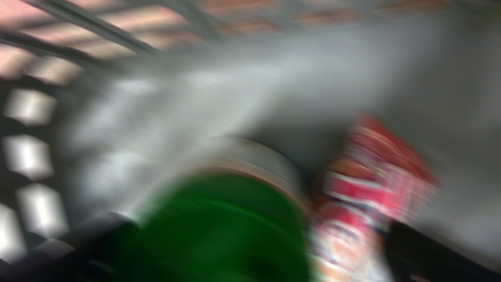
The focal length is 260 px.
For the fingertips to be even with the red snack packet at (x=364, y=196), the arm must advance 3.0 centimetres.
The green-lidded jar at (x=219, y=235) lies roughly 2.8 centimetres from the fingertips.
